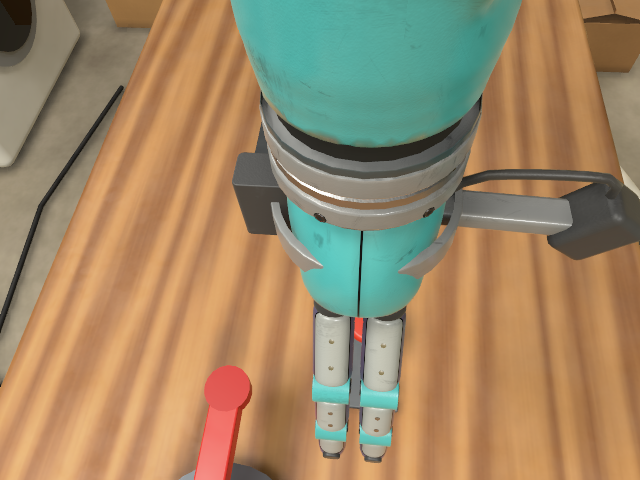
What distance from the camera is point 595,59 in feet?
5.918

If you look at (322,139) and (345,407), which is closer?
(322,139)

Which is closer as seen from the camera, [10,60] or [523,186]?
[523,186]

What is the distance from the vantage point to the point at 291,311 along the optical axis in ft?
1.916

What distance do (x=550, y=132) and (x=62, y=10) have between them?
193.7 cm

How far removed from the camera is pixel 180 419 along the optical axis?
1.732 ft

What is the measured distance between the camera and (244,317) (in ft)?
1.912

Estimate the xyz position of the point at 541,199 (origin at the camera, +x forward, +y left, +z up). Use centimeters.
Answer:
(17.1, -7.4, 1.4)

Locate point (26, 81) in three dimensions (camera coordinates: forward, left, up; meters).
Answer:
(1.767, 1.019, 0.550)

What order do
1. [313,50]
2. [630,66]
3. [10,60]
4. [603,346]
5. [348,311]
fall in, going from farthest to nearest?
[630,66], [10,60], [603,346], [348,311], [313,50]

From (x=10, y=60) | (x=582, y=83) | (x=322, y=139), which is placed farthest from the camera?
(x=10, y=60)

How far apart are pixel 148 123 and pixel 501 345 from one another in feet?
1.858

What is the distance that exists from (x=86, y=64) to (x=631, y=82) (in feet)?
6.701

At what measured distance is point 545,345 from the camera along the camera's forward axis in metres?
0.549

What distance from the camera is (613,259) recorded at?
598 millimetres

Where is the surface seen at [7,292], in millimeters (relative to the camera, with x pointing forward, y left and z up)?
(1500, 921, -155)

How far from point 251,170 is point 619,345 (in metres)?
0.527

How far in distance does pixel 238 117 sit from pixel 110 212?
22.5 cm

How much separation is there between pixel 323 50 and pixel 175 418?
512mm

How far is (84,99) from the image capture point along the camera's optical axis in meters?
1.905

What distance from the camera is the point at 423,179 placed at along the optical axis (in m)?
0.125

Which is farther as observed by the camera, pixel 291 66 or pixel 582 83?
pixel 582 83

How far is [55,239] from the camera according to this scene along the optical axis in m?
1.588
